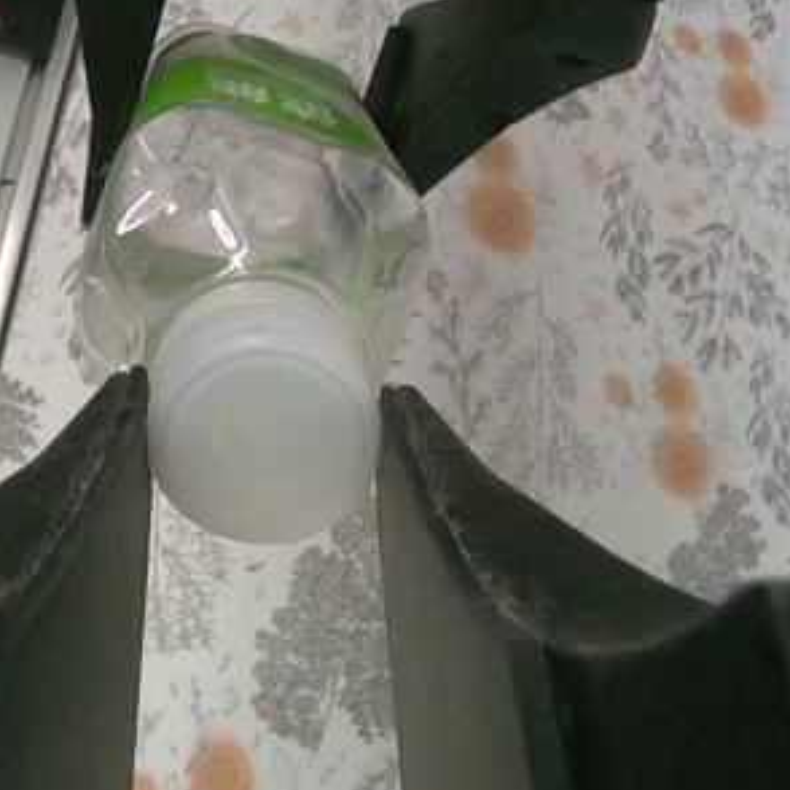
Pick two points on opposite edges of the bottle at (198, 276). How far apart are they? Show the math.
Physical size ≈ 6.0 cm
Edge pixels: (84, 249), (403, 325)
Size in the image = √((403 − 84)² + (325 − 249)²) = 328 px
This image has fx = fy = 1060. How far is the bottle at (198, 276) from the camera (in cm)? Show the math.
Distance = focal length × physical size ÷ size in the image = 1060 × 6.0 ÷ 328 = 19.4 cm
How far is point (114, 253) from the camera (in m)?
0.183
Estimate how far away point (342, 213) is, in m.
0.188
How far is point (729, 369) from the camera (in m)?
0.632
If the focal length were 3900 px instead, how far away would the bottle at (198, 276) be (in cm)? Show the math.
Distance = focal length × physical size ÷ size in the image = 3900 × 6.0 ÷ 328 = 71.3 cm
